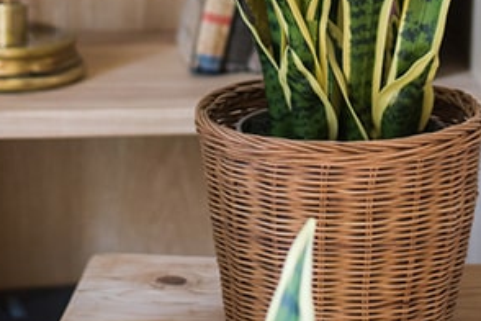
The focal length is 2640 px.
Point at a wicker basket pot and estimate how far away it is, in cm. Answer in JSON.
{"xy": [354, 236], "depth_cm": 198.7}
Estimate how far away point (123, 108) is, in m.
2.345
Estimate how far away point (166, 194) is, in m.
2.629
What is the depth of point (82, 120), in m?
2.337
